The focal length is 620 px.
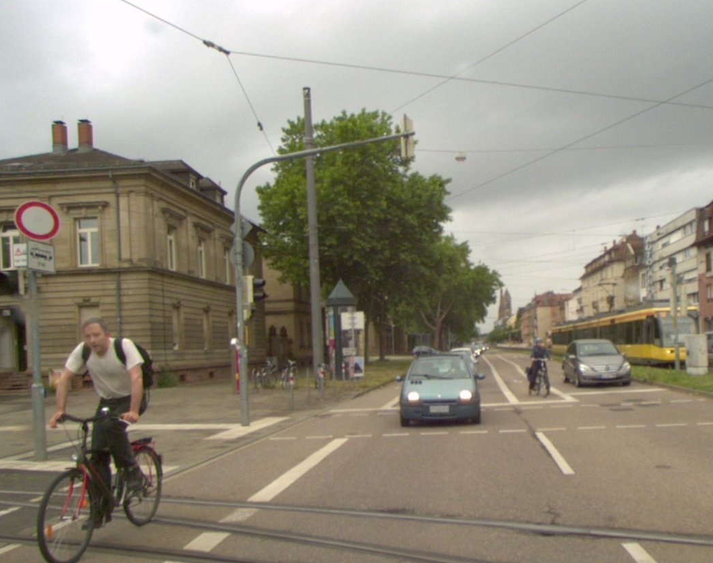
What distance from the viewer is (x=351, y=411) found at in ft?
56.9

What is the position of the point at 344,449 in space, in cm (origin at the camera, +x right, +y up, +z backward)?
(-14, -288, -1054)

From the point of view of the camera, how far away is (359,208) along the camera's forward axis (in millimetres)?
37763

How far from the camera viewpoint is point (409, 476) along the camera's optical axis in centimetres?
777

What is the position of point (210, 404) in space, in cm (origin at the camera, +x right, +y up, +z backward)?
(-452, -401, -2063)

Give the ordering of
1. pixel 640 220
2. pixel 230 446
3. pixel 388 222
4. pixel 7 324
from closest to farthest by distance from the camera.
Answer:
1. pixel 230 446
2. pixel 640 220
3. pixel 7 324
4. pixel 388 222

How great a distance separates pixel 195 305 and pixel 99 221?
5.94 m

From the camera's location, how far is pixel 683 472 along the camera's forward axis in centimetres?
697

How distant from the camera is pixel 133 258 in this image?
29.6m

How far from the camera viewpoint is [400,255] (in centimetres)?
3962

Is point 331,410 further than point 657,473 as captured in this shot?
Yes

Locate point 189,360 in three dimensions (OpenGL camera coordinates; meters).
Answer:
(-7.97, -4.03, -32.11)

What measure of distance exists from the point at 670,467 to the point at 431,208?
1297 inches

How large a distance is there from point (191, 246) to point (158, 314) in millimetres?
5422

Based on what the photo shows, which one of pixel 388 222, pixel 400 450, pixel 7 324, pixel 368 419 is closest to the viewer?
pixel 400 450

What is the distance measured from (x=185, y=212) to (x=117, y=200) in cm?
426

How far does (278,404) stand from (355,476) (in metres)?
12.1

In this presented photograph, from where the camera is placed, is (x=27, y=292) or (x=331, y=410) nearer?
(x=331, y=410)

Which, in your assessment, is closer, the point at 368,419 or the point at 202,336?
the point at 368,419

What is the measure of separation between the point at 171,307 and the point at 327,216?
34.3 feet

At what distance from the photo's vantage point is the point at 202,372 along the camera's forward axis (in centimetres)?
3340

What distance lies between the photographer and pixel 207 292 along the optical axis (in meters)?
35.0

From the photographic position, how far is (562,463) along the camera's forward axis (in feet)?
26.5
